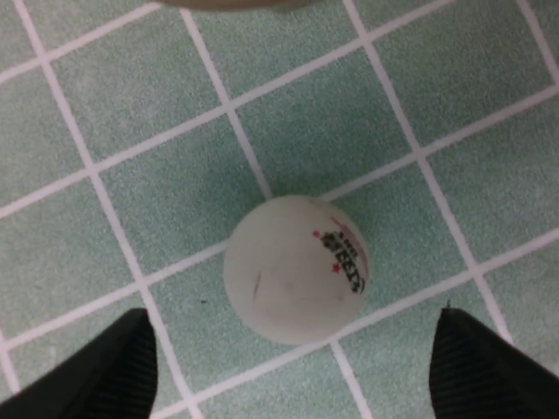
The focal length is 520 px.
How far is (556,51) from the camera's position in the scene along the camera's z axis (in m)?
0.17

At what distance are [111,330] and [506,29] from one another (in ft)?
0.48

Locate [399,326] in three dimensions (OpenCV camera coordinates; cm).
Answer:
(3.7, 3.6, 16.1)

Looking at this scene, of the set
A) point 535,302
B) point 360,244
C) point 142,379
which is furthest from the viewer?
point 535,302

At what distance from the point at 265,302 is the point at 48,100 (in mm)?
100

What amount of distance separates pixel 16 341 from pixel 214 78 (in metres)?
0.10

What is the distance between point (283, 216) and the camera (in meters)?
0.13

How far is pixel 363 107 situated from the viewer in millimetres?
166

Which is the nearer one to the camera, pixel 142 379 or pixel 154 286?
pixel 142 379

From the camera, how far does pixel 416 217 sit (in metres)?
0.16

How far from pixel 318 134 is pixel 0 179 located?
10.3 cm

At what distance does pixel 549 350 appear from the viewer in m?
0.16

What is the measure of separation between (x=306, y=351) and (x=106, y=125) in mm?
95

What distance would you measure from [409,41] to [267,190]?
65 millimetres

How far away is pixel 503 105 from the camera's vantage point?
164 millimetres

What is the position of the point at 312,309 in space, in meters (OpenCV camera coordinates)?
(0.008, 0.025, 0.128)

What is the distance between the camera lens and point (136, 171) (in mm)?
168

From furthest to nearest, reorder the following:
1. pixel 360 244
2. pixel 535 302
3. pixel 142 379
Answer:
pixel 535 302 → pixel 360 244 → pixel 142 379

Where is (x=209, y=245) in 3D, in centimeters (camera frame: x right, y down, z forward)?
(-2.2, 1.1, 16.5)

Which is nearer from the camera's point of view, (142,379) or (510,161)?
(142,379)

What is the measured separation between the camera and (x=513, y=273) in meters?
0.16

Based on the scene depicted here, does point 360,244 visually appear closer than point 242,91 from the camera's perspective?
Yes

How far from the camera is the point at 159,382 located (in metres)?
0.16
